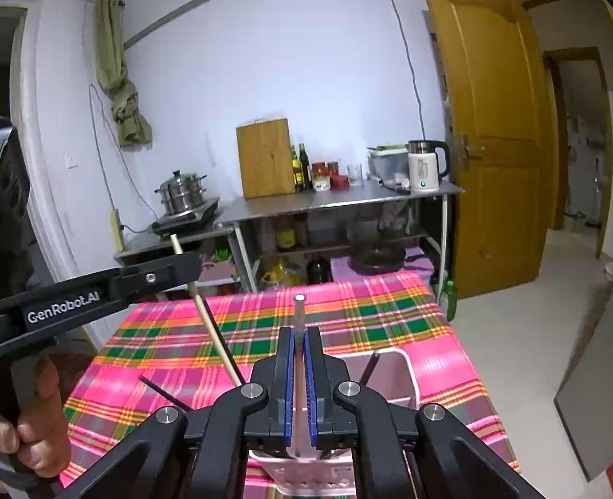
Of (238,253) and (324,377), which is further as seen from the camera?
(238,253)

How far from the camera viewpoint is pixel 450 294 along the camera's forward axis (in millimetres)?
1302

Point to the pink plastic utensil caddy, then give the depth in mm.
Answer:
(404, 381), 223 mm

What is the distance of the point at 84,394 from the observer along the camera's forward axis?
0.36 metres

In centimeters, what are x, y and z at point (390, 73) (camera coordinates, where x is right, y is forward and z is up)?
(50.7, 133.9, 106.1)

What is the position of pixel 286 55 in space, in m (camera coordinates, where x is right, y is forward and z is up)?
(-0.106, 1.322, 1.153)

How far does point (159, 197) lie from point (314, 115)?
1128 millimetres

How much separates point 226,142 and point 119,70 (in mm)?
877

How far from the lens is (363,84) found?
4.526 feet

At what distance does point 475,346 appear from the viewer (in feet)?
3.78

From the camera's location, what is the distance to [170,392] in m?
0.38

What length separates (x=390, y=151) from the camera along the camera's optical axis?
130.1 centimetres

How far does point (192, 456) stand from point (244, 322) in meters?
0.51

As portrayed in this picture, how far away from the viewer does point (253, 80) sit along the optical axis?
1383 millimetres

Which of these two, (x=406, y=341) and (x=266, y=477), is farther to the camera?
(x=406, y=341)

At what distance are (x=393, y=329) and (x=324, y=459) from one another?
316 mm

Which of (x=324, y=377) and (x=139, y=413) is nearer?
(x=324, y=377)

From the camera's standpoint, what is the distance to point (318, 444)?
0.06m

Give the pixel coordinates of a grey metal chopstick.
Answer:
(298,321)
